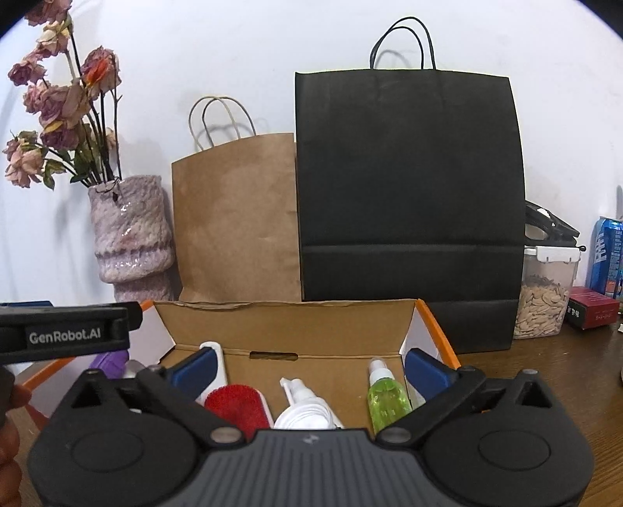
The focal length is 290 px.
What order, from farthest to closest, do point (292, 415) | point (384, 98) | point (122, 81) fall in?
point (122, 81) > point (384, 98) > point (292, 415)

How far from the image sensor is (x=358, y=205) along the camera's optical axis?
0.292 meters

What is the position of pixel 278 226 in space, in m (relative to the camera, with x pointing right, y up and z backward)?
(-0.042, 0.069, -0.350)

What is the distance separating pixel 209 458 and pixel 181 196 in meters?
0.425

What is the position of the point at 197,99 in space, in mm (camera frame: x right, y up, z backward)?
(-189, 301, -383)

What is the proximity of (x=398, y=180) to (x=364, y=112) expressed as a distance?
0.083 metres

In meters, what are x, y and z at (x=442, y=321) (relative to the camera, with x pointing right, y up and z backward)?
(0.148, -0.044, -0.304)

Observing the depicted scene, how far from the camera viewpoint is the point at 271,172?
1.122 ft

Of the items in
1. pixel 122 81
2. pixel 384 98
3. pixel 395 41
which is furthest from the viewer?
pixel 122 81

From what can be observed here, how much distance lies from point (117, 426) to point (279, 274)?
0.311 metres

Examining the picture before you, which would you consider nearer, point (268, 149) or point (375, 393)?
point (375, 393)

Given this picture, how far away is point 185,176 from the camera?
0.385m

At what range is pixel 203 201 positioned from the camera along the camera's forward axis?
375 millimetres

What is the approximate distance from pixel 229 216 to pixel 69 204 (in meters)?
0.496

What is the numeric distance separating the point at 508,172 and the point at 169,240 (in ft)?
1.551

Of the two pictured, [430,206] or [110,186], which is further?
[110,186]

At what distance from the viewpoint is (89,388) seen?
6.6 cm

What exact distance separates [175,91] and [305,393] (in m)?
0.507

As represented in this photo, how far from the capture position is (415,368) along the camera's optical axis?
4.75 inches

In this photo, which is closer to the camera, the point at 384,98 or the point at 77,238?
the point at 384,98

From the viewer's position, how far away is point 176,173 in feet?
1.289

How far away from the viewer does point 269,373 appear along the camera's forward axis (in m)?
0.307

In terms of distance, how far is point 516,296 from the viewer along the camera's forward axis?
10.94 inches
